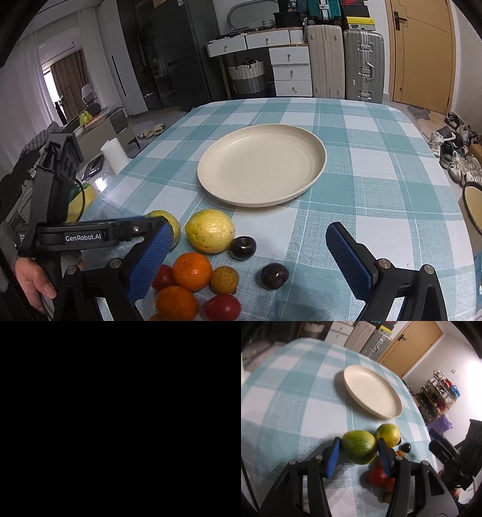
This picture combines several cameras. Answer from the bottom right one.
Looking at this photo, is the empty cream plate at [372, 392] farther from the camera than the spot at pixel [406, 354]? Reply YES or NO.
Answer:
NO.
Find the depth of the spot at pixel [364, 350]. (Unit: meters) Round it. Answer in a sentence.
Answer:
From the viewpoint of this photo, the spot at pixel [364, 350] is 1.29 metres away.
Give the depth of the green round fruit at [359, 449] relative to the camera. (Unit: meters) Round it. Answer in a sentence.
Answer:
From where the picture was taken, the green round fruit at [359, 449] is about 0.11 metres away.
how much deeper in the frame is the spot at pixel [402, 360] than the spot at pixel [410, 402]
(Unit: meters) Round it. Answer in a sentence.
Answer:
How much farther the spot at pixel [402, 360] is than the spot at pixel [410, 402] from the camera: 1.45 metres.
